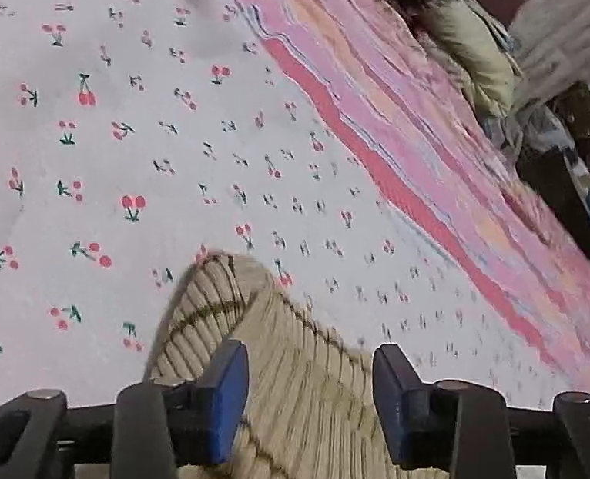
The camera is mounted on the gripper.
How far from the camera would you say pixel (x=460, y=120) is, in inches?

Roughly 36.5 inches

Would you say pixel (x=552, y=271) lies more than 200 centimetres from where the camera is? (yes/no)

No

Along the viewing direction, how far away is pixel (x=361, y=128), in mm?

Roughly 572 millimetres

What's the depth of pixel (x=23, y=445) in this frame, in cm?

Roughly 7.4 centimetres

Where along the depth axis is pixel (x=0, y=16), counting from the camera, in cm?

Roughly 24.0 centimetres

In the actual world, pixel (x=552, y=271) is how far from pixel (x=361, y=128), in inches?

Roughly 21.6 inches

